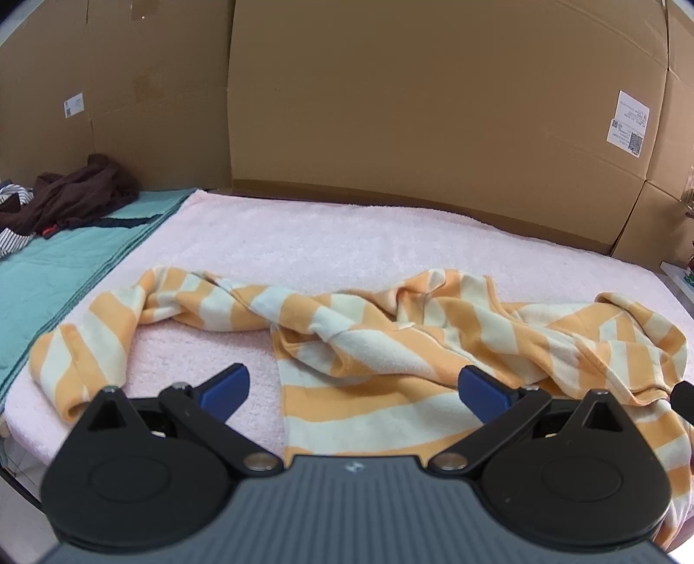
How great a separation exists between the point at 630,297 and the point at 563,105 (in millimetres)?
275

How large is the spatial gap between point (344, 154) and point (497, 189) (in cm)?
22.3

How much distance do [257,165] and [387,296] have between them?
0.318 metres

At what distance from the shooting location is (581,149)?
1.162ft

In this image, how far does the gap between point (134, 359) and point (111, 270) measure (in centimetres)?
15.8

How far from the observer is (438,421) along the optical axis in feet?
0.562

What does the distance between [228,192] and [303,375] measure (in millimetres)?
385

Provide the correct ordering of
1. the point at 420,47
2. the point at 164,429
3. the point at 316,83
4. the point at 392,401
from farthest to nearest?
the point at 316,83
the point at 420,47
the point at 392,401
the point at 164,429

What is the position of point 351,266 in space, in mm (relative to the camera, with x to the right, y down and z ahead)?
(-5, -22, 318)

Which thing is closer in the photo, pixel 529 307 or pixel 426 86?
pixel 529 307

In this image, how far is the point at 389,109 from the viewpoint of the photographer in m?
0.372

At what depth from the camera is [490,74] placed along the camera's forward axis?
1.057 feet

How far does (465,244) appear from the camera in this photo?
0.369 m

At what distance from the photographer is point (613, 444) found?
5.2 cm

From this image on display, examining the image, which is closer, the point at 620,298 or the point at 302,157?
the point at 620,298

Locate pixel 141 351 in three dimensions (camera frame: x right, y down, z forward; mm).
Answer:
(-159, 47, 199)

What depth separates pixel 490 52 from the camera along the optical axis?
304 mm

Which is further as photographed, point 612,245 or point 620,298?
point 612,245

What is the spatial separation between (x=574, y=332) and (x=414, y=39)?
37.5 centimetres

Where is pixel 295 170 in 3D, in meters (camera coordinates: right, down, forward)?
(-0.087, -0.169, 0.438)

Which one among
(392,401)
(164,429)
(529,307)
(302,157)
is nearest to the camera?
(164,429)

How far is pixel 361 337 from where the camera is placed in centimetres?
18.7

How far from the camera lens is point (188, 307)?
22.4 centimetres
